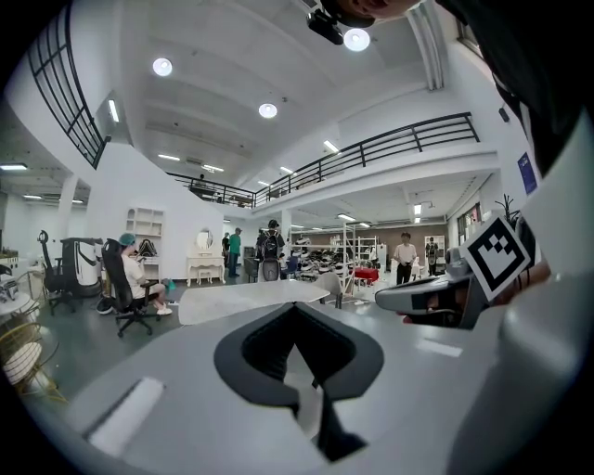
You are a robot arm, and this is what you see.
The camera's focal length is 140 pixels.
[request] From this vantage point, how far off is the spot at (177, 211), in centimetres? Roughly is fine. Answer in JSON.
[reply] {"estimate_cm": 300}
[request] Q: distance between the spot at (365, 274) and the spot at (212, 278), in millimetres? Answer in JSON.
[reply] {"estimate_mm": 4311}
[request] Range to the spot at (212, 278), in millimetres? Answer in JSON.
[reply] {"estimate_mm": 3648}
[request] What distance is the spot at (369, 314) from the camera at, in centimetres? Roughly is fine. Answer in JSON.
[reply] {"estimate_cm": 197}
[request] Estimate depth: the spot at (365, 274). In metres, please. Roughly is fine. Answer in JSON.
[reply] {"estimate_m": 3.45}
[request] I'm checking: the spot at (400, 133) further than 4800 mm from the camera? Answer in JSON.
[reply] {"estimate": false}
